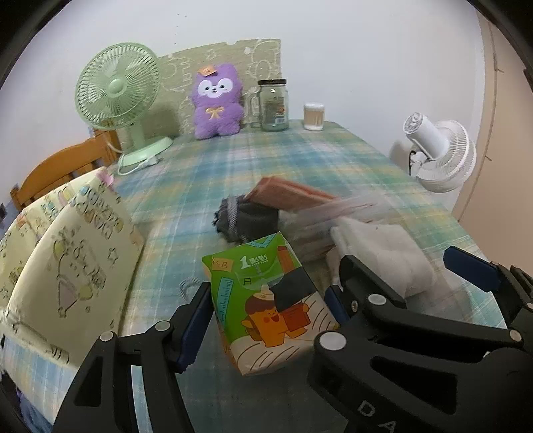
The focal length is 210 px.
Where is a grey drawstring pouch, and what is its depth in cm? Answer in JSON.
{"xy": [246, 219], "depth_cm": 17.0}
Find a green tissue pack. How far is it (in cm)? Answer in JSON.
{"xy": [266, 299], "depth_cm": 9.7}
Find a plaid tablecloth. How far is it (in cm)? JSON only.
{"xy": [299, 156], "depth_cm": 33.9}
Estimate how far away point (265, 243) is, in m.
0.119
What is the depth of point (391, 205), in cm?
22.3
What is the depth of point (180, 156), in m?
0.393
